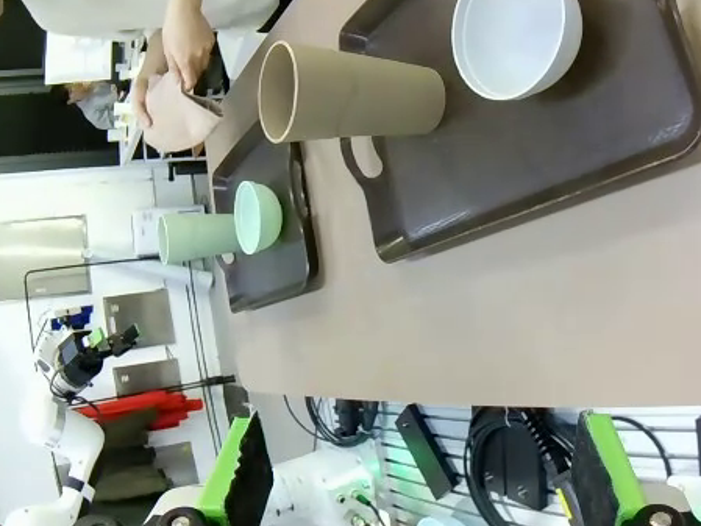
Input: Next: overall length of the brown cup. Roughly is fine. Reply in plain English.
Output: Best guess, 17 cm.
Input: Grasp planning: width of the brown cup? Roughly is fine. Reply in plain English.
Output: Maybe 7 cm.
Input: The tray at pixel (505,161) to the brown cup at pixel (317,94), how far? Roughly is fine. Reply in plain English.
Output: Approximately 17 cm.
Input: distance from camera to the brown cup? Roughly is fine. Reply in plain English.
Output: About 44 cm.
